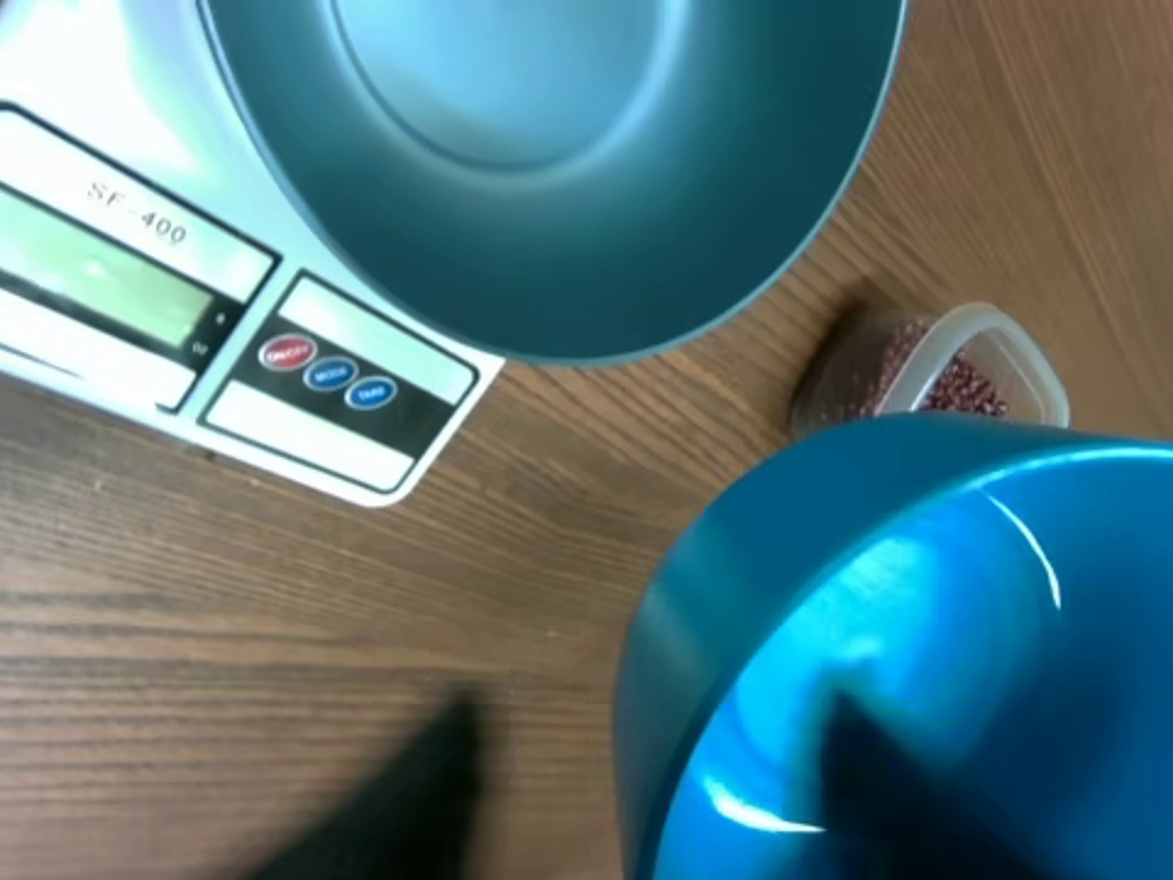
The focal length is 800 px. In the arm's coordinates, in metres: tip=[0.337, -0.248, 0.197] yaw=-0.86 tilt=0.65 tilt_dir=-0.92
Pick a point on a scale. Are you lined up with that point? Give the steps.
Scale: pixel (113, 267)
Where the gripper would land if it went straight down: (268, 310)
Gap right in the image ≈ -0.033 m
Gap up in the image ≈ 0.018 m
Image right, in the arm's axes = (cos(yaw), sin(yaw)) = (cos(-0.86), sin(-0.86)) = (0.652, -0.758)
Image up, in the arm's axes = (-sin(yaw), cos(yaw)) = (0.758, 0.652)
Move = gap right * image right + gap up * image up = -0.033 * (0.652, -0.758) + 0.018 * (0.758, 0.652) = (-0.008, 0.037) m
Goal = tip + move = (0.337, -0.248) + (-0.008, 0.037) = (0.329, -0.211) m
Length of the move = sqrt((-0.008)^2 + 0.037^2) = 0.038 m
Lined up (within 0.02 m)? 0.038 >= 0.02, so no
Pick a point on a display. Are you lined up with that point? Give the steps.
Display: pixel (15, 235)
Where the gripper would land if it went straight down: (268, 310)
Gap right in the image ≈ -0.051 m
Gap up in the image ≈ 0.028 m
Image right, in the arm's axes = (cos(yaw), sin(yaw)) = (cos(-0.86), sin(-0.86)) = (0.652, -0.758)
Image up, in the arm's axes = (-sin(yaw), cos(yaw)) = (0.758, 0.652)
Move = gap right * image right + gap up * image up = -0.051 * (0.652, -0.758) + 0.028 * (0.758, 0.652) = (-0.012, 0.057) m
Goal = tip + move = (0.337, -0.248) + (-0.012, 0.057) = (0.325, -0.191) m
Length of the move = sqrt((-0.012)^2 + 0.057^2) = 0.058 m
Lined up (within 0.02 m)? 0.058 >= 0.02, so no
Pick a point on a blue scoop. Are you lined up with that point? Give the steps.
Blue scoop: pixel (1122, 636)
Where the gripper would land if it went straight down: (268, 310)
Gap right in the image ≈ 0.064 m
Gap up in the image ≈ -0.002 m
Image right, in the arm's axes = (cos(yaw), sin(yaw)) = (cos(-0.86), sin(-0.86)) = (0.652, -0.758)
Image up, in the arm's axes = (-sin(yaw), cos(yaw)) = (0.758, 0.652)
Move = gap right * image right + gap up * image up = 0.064 * (0.652, -0.758) + (-0.002) * (0.758, 0.652) = (0.040, -0.050) m
Goal = tip + move = (0.337, -0.248) + (0.040, -0.050) = (0.377, -0.298) m
Length of the move = sqrt(0.040^2 + (-0.050)^2) = 0.064 m
Lined up (within 0.02 m)? 0.064 >= 0.02, so no
